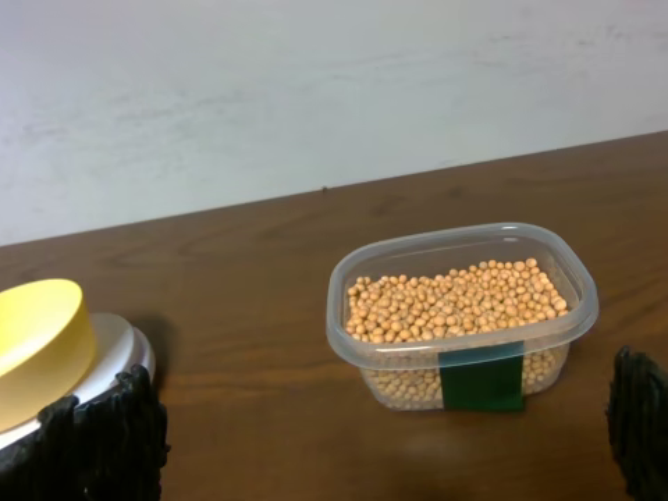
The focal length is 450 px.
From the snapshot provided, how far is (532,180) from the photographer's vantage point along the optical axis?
20.60 inches

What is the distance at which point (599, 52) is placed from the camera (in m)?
0.520

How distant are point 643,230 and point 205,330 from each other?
41.2 centimetres

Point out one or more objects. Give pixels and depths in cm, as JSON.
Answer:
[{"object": "pale wall", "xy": [352, 84], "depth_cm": 55.3}, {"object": "scale", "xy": [123, 350], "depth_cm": 35.2}, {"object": "beans", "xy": [455, 298], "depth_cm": 29.3}, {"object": "tub", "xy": [462, 376], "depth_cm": 25.1}]

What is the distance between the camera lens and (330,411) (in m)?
0.305

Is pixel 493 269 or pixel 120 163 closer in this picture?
pixel 493 269

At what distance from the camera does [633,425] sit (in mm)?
76

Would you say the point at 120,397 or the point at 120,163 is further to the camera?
the point at 120,163

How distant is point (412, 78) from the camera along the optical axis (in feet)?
1.794

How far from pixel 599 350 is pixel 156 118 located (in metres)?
0.549

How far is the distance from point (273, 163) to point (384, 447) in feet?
1.396

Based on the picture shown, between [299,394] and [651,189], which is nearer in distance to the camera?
[299,394]

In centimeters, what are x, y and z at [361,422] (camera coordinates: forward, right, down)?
(29.2, 1.8, 11.1)

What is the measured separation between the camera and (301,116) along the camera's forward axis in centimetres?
57.6

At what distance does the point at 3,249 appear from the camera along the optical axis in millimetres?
683

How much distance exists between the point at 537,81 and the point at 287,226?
36.0cm

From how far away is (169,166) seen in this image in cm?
61.8

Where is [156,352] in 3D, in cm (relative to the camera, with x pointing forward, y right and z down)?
(40.3, -15.1, 8.8)
